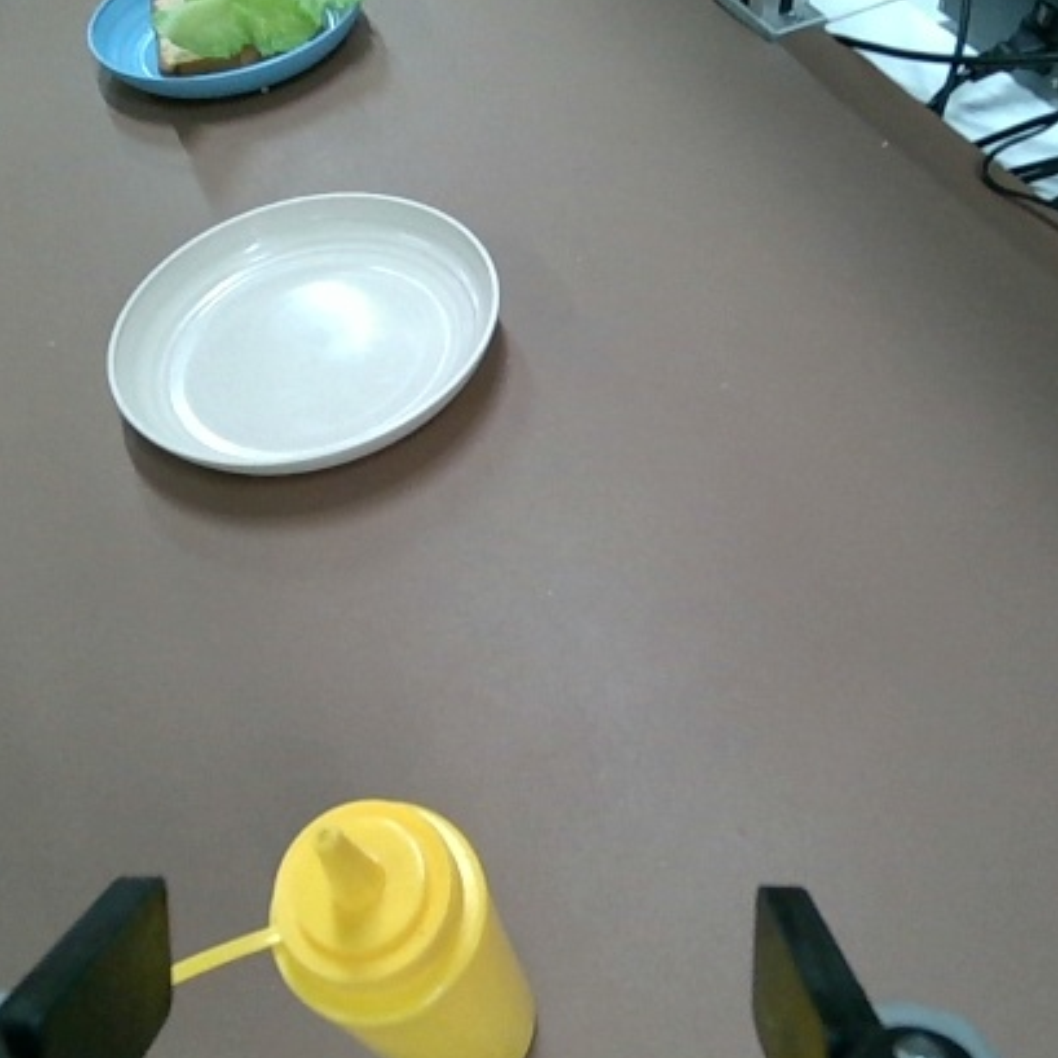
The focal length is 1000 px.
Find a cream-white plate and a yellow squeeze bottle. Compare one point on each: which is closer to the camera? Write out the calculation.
Cream-white plate: pixel (303, 332), depth ≈ 52.7 cm
Yellow squeeze bottle: pixel (389, 940), depth ≈ 19.7 cm
Comparison: 19.7 < 52.7
Answer: yellow squeeze bottle
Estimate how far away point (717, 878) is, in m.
0.35
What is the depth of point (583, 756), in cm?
37.9
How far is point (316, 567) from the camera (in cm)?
44.3
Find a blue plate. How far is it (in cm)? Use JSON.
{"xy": [120, 32], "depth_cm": 71.9}
